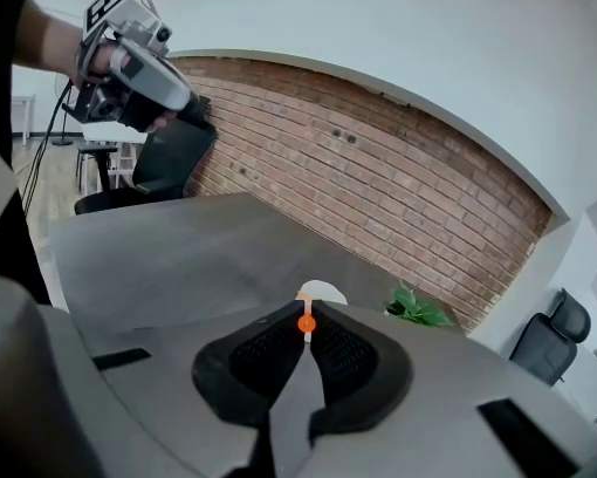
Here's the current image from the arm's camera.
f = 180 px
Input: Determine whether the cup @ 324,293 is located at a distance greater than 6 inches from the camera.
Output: yes
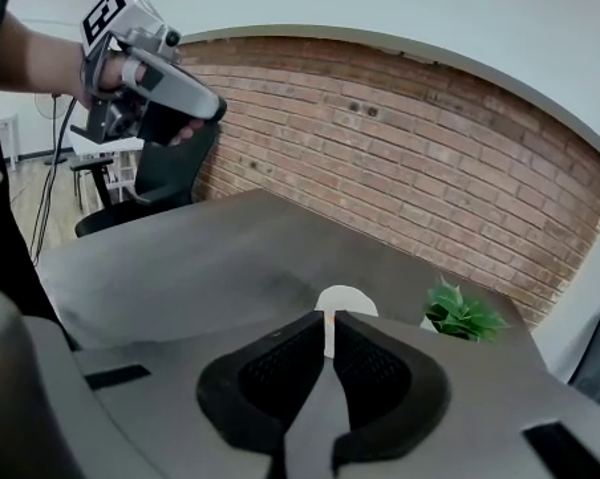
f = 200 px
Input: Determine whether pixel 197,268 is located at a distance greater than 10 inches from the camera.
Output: yes
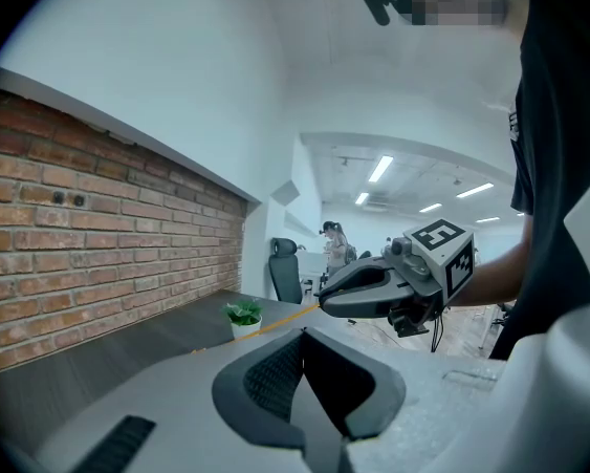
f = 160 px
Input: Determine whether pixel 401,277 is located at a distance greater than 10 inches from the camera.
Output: no
